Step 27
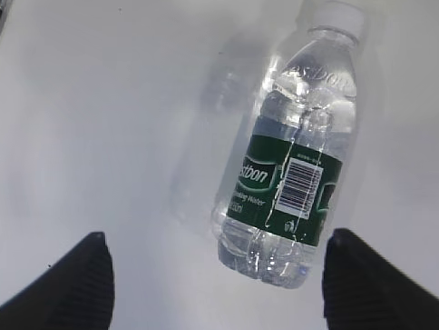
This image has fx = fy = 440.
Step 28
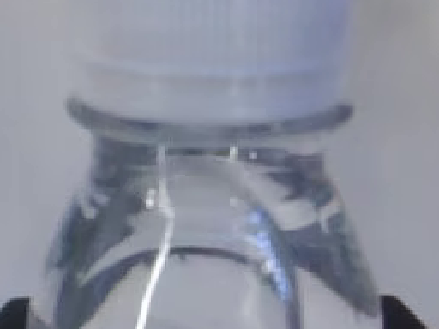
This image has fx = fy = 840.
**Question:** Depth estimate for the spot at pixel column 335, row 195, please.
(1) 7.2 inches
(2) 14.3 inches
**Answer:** 2

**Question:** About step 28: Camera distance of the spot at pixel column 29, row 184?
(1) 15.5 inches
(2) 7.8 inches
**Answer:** 1

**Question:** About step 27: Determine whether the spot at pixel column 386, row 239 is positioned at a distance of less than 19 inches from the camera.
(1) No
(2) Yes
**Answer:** 2

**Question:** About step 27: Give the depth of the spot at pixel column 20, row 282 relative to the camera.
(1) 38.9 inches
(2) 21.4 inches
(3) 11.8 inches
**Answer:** 3

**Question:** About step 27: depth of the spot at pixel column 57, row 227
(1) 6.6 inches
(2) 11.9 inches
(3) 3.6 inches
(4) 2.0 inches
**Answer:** 2

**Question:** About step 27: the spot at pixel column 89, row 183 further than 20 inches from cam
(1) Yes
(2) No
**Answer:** 2

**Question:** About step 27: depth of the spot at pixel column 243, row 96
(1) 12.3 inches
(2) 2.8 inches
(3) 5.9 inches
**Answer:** 1

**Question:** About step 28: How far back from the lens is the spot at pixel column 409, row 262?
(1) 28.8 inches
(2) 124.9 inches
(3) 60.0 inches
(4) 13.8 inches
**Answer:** 4

